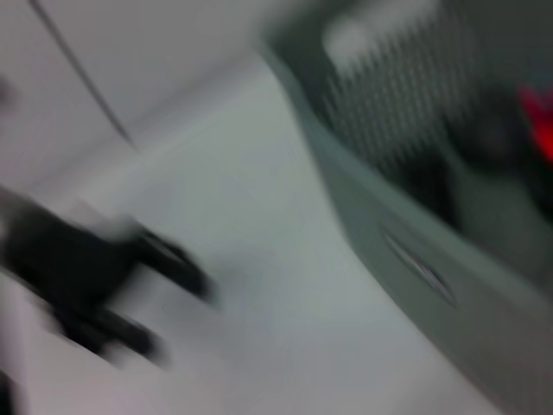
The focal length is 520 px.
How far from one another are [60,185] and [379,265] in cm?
47.2

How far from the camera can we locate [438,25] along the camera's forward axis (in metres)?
0.474

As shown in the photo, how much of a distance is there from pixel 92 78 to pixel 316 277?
47.8 centimetres

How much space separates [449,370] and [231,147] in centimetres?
36.0

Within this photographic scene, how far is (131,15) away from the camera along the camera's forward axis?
71.8 centimetres

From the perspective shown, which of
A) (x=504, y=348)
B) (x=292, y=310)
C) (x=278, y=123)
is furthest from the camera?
(x=278, y=123)

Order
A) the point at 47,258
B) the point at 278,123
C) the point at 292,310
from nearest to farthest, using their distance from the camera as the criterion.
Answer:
the point at 47,258, the point at 292,310, the point at 278,123

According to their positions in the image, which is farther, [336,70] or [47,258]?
[336,70]

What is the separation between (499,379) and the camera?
31.2 centimetres

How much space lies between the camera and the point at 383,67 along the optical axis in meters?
0.472

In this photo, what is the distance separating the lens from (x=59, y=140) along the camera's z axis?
77.0cm

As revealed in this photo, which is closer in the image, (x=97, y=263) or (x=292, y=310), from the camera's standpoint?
(x=97, y=263)

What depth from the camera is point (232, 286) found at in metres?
0.487

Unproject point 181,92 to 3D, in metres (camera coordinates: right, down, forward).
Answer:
(-0.141, -0.165, 0.739)

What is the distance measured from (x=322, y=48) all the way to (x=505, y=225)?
0.691ft

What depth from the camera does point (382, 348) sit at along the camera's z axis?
0.400m

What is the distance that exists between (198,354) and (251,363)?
0.171ft

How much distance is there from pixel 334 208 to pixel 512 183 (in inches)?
6.52

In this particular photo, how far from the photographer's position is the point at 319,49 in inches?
17.12

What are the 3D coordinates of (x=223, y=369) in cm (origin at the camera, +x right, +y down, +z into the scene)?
(-4.8, 13.2, 43.3)

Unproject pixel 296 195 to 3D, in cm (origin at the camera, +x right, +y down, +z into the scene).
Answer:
(1.5, -1.4, 53.5)

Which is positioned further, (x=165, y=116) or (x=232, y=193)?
(x=165, y=116)

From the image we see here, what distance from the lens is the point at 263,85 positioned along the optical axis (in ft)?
2.242
